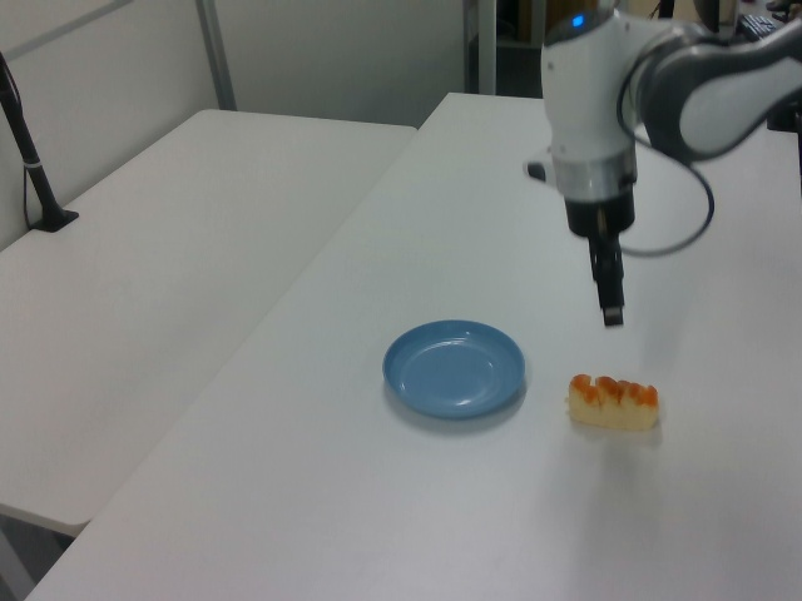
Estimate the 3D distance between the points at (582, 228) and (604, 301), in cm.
8.6
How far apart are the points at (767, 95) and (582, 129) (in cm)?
17.3
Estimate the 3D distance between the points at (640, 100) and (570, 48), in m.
0.084
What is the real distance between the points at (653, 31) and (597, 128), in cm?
10.4
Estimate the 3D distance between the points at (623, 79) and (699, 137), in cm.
11.3
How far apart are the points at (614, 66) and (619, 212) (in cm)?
16.4
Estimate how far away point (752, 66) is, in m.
0.668
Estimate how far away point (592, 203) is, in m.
0.835
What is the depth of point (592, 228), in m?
0.851
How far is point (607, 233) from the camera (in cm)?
85.1
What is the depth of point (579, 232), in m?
0.865
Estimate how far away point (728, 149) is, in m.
0.714
